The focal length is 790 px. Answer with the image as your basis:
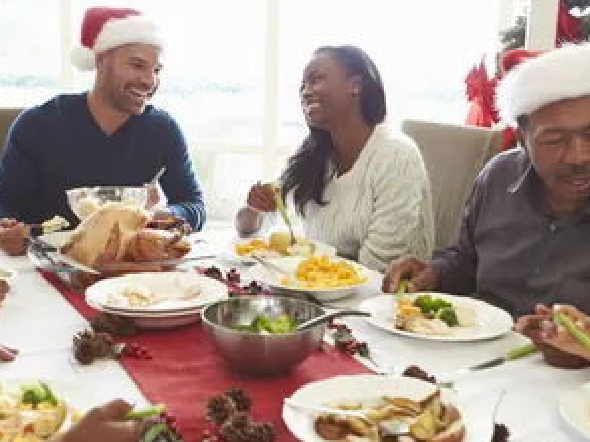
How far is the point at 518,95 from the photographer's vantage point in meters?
2.17

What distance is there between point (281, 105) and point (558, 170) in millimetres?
4074

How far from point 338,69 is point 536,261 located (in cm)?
119

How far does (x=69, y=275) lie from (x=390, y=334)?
0.87 metres

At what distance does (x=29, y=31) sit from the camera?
627 centimetres

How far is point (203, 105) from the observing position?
20.4 ft

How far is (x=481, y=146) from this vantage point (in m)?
2.99

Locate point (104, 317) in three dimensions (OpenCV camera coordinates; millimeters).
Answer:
(-417, 212, 1726)

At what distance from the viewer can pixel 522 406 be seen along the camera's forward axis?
143 cm

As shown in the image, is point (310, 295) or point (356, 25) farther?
point (356, 25)

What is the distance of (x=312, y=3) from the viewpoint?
5.81 metres

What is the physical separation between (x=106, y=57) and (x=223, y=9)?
9.50ft

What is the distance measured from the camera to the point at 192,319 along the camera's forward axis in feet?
5.94

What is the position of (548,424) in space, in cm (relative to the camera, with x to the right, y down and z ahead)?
(43, 35, 136)

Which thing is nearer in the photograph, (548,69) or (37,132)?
(548,69)

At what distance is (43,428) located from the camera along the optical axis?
121cm

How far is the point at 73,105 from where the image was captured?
318cm

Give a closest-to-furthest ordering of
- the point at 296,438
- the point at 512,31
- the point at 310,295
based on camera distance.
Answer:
the point at 296,438 < the point at 310,295 < the point at 512,31

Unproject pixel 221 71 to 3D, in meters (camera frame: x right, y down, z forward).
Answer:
(-0.57, -1.15, 6.08)

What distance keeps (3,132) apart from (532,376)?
2.49 metres

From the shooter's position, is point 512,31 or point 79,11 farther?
point 79,11

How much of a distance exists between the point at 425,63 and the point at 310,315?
4.46m

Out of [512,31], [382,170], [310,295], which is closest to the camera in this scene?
[310,295]
